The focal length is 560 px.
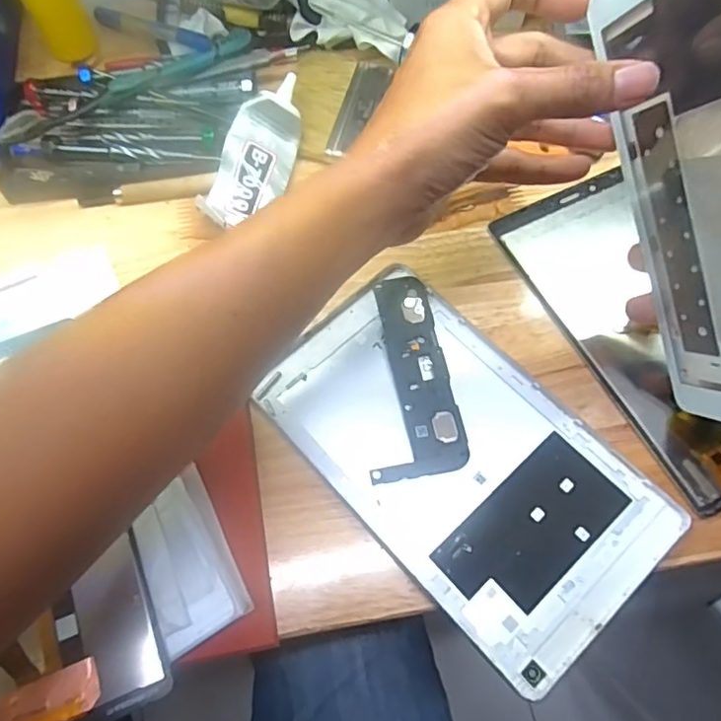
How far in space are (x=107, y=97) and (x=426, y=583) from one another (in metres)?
0.35

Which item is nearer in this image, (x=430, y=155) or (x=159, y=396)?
(x=159, y=396)

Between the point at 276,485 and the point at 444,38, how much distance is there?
0.22 metres

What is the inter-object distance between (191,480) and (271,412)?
57mm

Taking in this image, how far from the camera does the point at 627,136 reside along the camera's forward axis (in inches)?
10.76

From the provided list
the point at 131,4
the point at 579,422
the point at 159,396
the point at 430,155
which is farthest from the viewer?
the point at 131,4

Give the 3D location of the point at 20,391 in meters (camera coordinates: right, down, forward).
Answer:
(-0.100, 0.009, 0.157)

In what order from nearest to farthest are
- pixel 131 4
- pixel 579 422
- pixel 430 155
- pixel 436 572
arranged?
pixel 430 155 → pixel 436 572 → pixel 579 422 → pixel 131 4

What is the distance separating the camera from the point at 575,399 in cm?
32.2

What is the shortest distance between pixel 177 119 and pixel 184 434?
25.7cm

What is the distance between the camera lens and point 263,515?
28.6 centimetres

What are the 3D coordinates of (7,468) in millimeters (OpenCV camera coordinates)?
(-103, 32, 155)

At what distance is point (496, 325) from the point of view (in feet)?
1.09

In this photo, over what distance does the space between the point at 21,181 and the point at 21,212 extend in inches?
0.76

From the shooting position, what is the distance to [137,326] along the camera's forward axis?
0.18m

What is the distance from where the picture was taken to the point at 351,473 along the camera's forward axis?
29.4 centimetres

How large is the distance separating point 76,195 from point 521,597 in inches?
13.84

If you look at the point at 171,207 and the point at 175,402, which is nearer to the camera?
the point at 175,402

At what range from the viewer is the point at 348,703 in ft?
1.21

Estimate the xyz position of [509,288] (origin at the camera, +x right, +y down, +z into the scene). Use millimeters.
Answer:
(89, -43, 344)

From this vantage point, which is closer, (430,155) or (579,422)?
(430,155)

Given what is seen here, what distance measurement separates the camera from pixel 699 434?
32.1cm

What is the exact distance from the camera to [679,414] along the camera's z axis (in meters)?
0.33
